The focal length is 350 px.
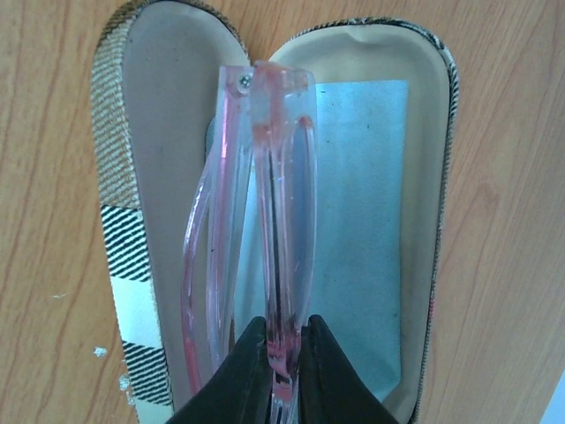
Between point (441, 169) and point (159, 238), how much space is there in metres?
0.08

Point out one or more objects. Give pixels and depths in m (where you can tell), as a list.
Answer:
- light blue cloth (371, 220): 0.115 m
- open striped case (119, 177): 0.065 m
- sunglasses (265, 203)

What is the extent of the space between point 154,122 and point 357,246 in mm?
77

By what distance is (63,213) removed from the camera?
0.348 feet

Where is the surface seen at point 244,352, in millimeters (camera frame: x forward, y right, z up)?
(69, -8, -29)

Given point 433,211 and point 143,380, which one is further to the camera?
point 433,211

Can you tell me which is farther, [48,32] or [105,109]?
[48,32]

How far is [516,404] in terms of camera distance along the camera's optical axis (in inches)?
10.98

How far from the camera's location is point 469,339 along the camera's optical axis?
0.737 ft

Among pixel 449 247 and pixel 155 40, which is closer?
pixel 155 40

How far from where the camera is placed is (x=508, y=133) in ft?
0.62

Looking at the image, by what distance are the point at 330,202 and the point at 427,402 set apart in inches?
7.21

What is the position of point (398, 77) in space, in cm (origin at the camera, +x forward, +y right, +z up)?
(10.1, 3.4, 3.9)

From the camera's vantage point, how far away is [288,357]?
83 mm

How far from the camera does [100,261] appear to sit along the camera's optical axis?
0.11 meters

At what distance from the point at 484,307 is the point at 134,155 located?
0.24 metres

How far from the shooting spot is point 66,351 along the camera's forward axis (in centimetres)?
11.7

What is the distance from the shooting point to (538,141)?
20.3cm
